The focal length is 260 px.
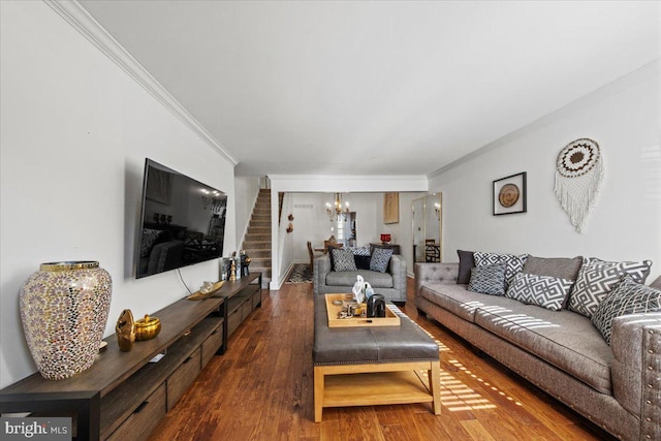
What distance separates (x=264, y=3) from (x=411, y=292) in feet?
15.6

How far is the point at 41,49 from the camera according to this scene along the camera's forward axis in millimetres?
1233

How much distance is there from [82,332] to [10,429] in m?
0.37

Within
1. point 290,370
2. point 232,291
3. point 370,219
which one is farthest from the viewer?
point 370,219

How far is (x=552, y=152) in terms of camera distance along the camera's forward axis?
9.15 ft

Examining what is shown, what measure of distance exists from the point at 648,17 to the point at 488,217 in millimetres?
2647

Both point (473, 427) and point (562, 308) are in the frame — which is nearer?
point (473, 427)

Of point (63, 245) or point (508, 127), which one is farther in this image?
point (508, 127)

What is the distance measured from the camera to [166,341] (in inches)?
59.9

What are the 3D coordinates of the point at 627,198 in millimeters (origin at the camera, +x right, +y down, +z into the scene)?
(2397, -175, 2119)

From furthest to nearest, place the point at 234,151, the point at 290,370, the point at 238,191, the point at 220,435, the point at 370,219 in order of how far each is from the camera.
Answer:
the point at 370,219, the point at 238,191, the point at 234,151, the point at 290,370, the point at 220,435

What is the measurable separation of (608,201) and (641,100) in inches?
31.4

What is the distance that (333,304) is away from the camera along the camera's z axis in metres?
2.48

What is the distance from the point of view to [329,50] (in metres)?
1.64

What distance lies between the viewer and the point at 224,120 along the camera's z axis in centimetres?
266

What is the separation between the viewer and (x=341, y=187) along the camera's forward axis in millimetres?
5395

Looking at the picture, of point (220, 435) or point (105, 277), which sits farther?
point (220, 435)

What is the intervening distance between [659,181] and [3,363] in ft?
12.9

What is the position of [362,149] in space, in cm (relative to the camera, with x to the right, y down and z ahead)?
(44, -99, 365)

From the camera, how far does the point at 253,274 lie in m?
3.75

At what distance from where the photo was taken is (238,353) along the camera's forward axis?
8.20 feet

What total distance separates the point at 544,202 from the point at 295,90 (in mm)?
2863

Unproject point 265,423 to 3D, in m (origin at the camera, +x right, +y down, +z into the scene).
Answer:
(-0.39, 1.23, 1.58)
